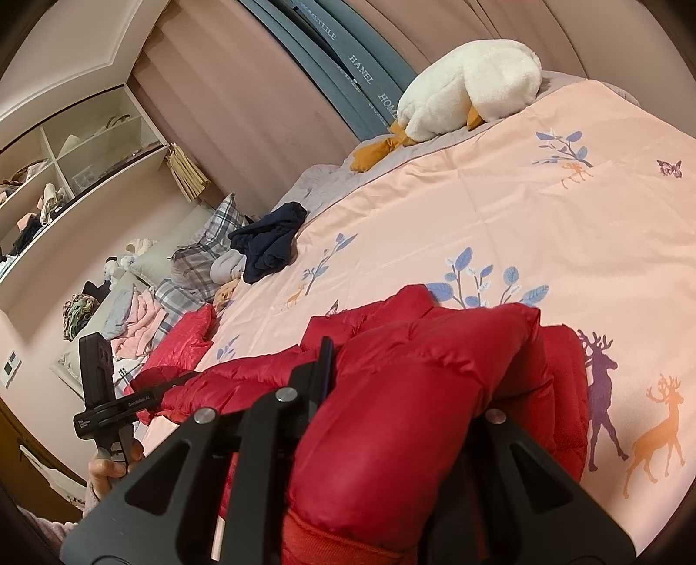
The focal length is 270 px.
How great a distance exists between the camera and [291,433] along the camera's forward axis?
64mm

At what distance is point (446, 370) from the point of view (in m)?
0.07

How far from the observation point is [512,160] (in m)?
0.42

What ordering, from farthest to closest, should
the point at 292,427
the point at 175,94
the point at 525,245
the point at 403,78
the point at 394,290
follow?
the point at 175,94
the point at 403,78
the point at 394,290
the point at 525,245
the point at 292,427

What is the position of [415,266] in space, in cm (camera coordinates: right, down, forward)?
(9.9, -1.4, 39.5)

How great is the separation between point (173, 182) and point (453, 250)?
2067 mm

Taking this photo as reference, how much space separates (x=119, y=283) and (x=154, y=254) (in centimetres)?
28.2

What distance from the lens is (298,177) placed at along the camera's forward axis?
153.5cm

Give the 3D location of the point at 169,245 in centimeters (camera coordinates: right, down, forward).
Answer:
(-109.4, -18.4, 136.3)

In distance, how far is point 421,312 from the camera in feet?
0.88

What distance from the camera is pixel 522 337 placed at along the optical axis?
0.262 ft

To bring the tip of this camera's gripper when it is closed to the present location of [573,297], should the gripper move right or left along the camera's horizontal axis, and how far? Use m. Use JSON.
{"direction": "right", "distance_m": 0.202}

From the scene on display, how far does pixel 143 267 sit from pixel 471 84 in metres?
1.71

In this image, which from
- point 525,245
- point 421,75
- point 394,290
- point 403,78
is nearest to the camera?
point 525,245

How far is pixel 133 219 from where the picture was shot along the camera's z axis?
1.35 m

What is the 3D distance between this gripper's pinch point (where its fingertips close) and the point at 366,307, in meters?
0.23

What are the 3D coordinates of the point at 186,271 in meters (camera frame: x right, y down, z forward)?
(-0.753, -0.019, 1.076)

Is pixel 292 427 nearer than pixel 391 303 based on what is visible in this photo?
Yes

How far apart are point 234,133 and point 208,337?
1.27m

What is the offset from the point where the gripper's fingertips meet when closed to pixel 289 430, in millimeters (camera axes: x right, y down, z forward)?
(-18, 7, -64)

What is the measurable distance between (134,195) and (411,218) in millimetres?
1893

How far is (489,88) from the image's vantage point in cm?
45.2

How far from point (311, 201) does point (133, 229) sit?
1303 mm

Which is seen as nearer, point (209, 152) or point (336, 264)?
point (336, 264)

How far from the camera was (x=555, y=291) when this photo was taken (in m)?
0.20

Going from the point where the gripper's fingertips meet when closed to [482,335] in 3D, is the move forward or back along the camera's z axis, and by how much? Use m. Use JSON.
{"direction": "back", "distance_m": 0.055}
